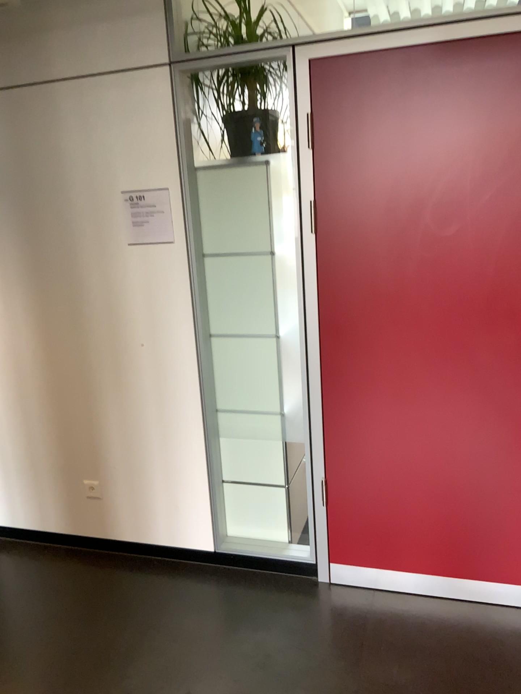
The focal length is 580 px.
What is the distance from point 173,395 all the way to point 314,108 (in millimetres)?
1290

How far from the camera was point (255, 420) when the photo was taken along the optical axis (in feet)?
8.41

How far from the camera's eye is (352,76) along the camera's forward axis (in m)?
2.00

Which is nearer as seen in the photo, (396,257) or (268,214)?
(396,257)

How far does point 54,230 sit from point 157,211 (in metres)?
0.51

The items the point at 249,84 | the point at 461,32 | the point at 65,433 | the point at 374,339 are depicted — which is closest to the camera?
the point at 461,32

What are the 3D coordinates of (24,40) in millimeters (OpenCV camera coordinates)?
(-938, -1194, 2318)

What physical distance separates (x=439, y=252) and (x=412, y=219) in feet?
0.49

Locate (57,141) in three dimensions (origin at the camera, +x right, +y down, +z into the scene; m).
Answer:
(-0.83, -0.82, 2.39)

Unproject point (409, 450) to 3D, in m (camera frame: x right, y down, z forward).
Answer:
(0.59, 0.43, 2.28)

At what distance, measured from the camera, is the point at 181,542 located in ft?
8.91

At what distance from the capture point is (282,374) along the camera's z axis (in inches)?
96.0

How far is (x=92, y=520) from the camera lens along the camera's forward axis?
283 centimetres

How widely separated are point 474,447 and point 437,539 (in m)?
0.43

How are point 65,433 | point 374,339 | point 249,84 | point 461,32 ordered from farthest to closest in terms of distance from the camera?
point 65,433
point 249,84
point 374,339
point 461,32

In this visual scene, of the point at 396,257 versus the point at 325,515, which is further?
the point at 325,515

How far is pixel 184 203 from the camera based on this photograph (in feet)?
7.59

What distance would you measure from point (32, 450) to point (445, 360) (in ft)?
6.44

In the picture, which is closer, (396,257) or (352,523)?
(396,257)

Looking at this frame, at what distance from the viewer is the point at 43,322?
2646 mm

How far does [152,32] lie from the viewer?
7.13ft

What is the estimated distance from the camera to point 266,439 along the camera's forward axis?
2.57 metres

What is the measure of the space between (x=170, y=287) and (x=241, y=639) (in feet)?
4.59
